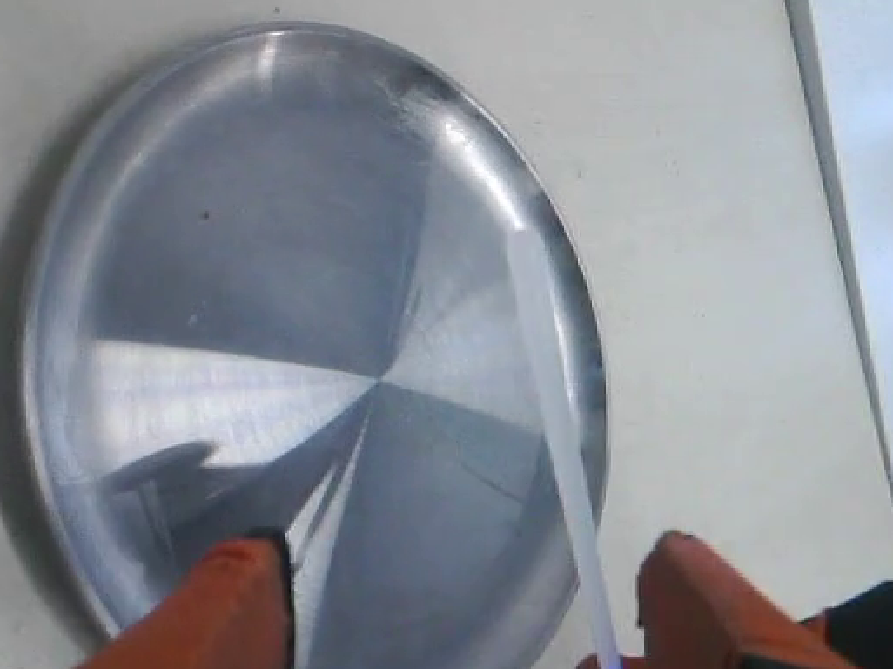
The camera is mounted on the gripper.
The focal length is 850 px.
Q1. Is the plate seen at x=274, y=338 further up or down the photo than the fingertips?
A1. Up.

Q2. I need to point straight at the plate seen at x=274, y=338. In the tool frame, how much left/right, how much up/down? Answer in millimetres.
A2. Left by 68 millimetres, down by 24 millimetres.

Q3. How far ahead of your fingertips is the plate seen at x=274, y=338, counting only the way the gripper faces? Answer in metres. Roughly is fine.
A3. 0.18 metres.

